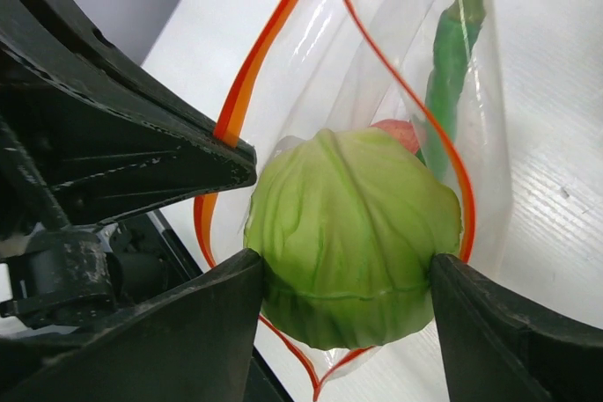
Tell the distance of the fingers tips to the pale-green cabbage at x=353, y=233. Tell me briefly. 2.3 centimetres, roughly.
